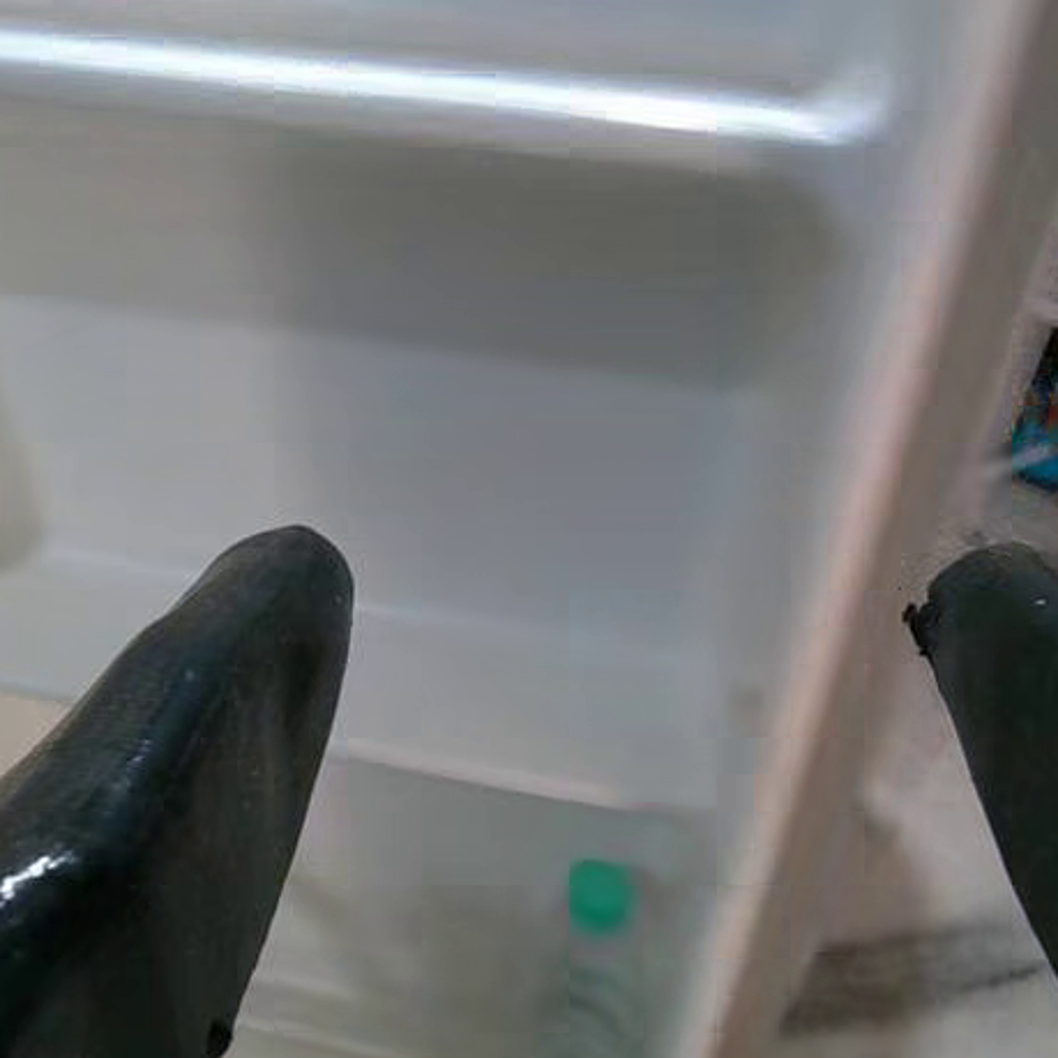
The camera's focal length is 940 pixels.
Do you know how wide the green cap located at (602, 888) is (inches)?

Just about 1.2in.

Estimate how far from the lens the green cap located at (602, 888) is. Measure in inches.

Roughly 15.6in from the viewpoint.

